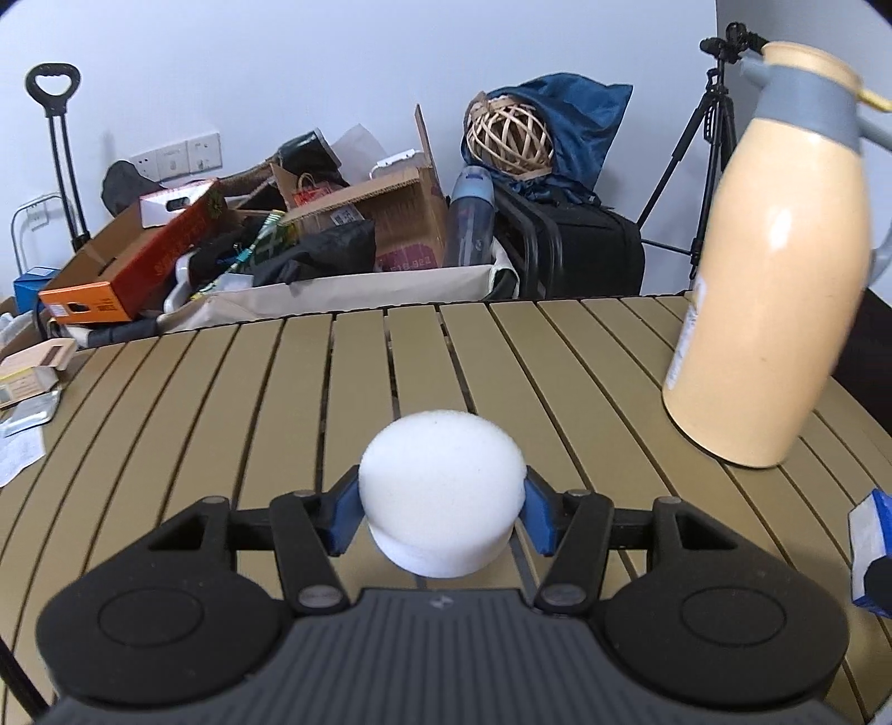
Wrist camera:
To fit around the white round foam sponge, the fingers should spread 0.052 m.
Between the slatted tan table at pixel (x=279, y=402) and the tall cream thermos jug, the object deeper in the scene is the slatted tan table.
